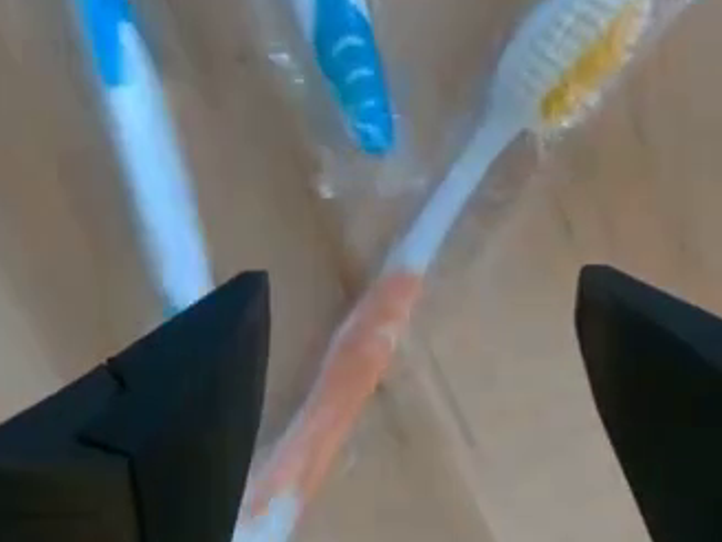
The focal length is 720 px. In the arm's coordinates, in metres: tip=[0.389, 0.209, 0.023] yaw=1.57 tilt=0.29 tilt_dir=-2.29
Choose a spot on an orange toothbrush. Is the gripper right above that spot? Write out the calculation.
Orange toothbrush: at (397, 269)
Where the gripper would land: (456, 259)
Error right in the picture ≈ -0.011 m
Error up in the picture ≈ -0.002 m
Picture right, in the arm's axes = (cos(yaw), sin(yaw)) = (cos(1.57), sin(1.57)) = (0.001, 1.000)
Picture up, in the arm's axes = (-sin(yaw), cos(yaw)) = (-1.000, 0.001)
Move = error right · picture right + error up · picture up = -0.011 · (0.001, 1.000) + (-0.002) · (-1.000, 0.001) = (0.002, -0.011) m
Target = tip + move = (0.389, 0.209) + (0.002, -0.011) = (0.391, 0.198) m
Distance to move = √(0.002² + (-0.011)²) = 0.011 m
Lined up (within 0.02 m)? 0.011 < 0.02, so yes
